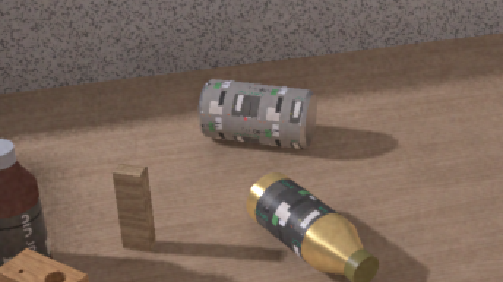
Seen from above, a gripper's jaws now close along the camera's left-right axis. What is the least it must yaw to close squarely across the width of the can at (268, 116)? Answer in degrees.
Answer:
72°
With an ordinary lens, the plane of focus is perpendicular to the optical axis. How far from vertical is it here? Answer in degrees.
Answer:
31°
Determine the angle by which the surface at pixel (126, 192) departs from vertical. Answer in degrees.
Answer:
0°
